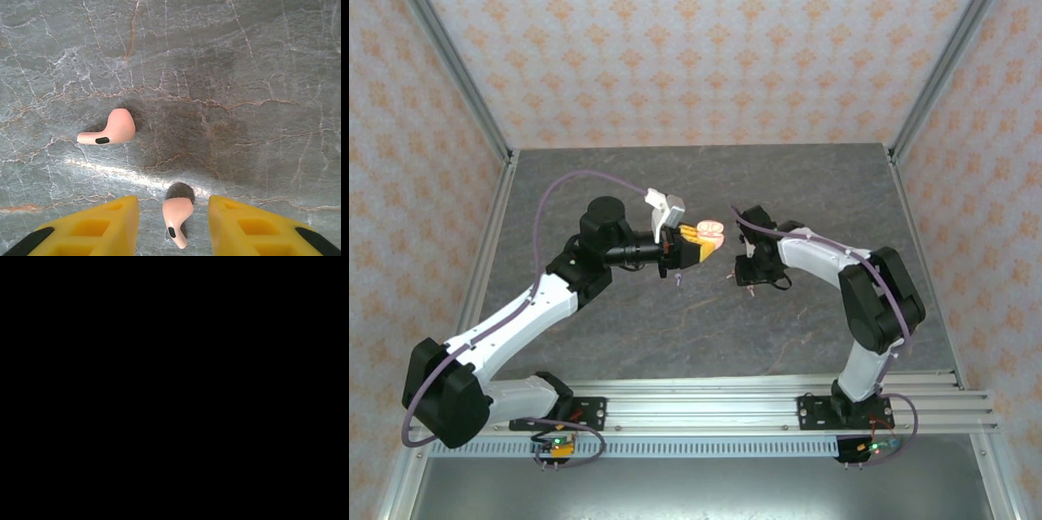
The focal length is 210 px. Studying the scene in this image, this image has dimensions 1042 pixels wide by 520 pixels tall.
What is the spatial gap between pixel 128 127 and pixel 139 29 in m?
0.05

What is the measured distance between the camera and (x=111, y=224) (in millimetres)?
66

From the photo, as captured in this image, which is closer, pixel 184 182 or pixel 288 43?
pixel 288 43

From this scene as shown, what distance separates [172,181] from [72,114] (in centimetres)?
6.4

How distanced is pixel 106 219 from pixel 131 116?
0.154ft

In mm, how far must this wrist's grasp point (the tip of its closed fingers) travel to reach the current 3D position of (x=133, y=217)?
19

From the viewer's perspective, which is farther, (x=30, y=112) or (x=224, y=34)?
(x=30, y=112)

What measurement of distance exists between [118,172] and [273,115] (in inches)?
3.34

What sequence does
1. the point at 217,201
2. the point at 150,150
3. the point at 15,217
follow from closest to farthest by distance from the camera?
the point at 217,201 → the point at 150,150 → the point at 15,217

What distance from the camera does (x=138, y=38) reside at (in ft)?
0.32

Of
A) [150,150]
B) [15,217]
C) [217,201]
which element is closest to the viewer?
[217,201]

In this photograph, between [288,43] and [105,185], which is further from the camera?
[105,185]

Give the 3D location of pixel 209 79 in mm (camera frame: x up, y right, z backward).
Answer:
(22, 17, -97)

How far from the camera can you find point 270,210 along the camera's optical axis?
0.358 ft

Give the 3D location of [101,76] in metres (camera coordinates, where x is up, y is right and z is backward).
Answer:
(0.024, -0.035, -0.103)

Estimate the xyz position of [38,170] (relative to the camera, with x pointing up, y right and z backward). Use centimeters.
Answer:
(-2.6, -7.9, -12.2)

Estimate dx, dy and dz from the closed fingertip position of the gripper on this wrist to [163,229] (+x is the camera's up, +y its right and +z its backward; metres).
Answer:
(-0.024, -0.006, -0.027)

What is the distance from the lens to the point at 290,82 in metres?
0.09

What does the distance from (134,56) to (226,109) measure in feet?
0.17

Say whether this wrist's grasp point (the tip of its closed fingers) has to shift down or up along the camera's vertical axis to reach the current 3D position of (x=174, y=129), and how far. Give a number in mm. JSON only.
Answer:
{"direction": "up", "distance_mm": 33}

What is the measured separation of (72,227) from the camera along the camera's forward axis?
0.06m

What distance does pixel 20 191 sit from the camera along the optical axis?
0.13 meters

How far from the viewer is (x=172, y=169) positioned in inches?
4.35

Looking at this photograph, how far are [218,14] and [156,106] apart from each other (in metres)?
0.05

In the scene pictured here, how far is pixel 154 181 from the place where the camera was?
0.372 ft

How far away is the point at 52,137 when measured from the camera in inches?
4.52

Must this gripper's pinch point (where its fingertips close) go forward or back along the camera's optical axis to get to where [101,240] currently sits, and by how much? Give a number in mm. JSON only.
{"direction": "back", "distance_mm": 36}
